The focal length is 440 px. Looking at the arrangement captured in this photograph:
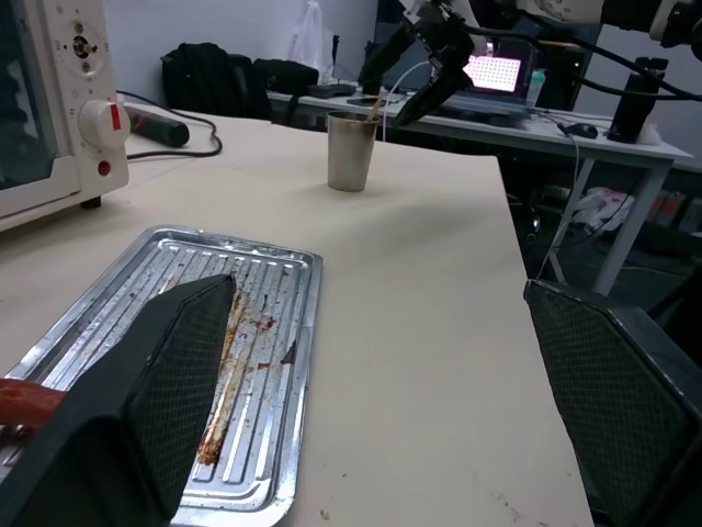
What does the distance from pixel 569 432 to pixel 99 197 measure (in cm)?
43.0

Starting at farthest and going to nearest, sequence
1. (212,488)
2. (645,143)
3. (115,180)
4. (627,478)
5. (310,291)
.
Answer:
(645,143) > (115,180) > (310,291) > (212,488) > (627,478)

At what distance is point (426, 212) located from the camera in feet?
1.583

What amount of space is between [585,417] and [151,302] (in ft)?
0.267

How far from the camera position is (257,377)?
0.736 ft

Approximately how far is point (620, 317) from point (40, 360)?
0.247m

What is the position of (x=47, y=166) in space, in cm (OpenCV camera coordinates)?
(-22.1, -7.4, 31.8)

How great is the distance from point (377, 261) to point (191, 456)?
0.960ft

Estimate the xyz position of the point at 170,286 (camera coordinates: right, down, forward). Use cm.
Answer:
(-11.8, 1.3, 29.1)

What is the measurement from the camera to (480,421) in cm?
21.8

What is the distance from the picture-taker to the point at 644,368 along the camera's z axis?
2.55 inches

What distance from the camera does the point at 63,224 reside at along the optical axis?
0.366 m

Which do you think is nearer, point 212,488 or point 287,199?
point 212,488

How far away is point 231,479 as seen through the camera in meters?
0.172

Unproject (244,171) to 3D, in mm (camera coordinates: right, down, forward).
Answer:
(-130, -119, 545)

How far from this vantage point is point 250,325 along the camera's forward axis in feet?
0.862

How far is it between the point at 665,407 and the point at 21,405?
0.715ft

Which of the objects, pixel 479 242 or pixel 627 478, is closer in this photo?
pixel 627 478

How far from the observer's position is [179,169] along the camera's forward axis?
52.7cm

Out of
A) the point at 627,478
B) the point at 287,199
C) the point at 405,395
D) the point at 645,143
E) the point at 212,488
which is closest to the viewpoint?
the point at 627,478

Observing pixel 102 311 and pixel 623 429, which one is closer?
pixel 623 429

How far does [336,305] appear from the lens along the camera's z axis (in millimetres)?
297

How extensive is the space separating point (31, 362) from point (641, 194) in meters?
1.596
